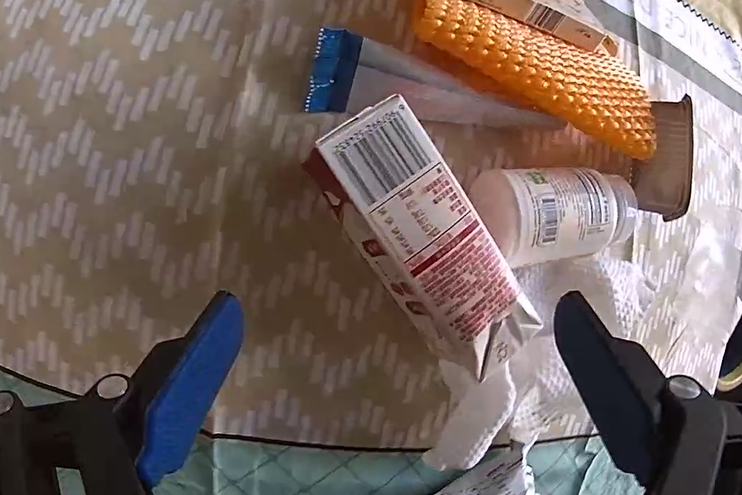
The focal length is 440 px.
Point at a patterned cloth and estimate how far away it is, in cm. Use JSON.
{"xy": [115, 71], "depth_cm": 16.9}
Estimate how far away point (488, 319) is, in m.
0.157
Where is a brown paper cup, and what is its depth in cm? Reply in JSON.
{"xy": [672, 157], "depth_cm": 20.0}
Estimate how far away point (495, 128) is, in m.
0.225
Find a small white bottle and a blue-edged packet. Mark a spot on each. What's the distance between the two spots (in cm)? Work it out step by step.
Small white bottle: pixel (557, 215), depth ≈ 18.3 cm
Blue-edged packet: pixel (343, 68), depth ≈ 18.6 cm
Offset in the image plane ≈ 11.3 cm
Depth offset = 18.6 - 18.3 = 0.3 cm
Total distance = √(offset in the image plane² + depth offset²) = √(11.3² + 0.3²) = 11.3 cm
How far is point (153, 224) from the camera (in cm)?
17.3
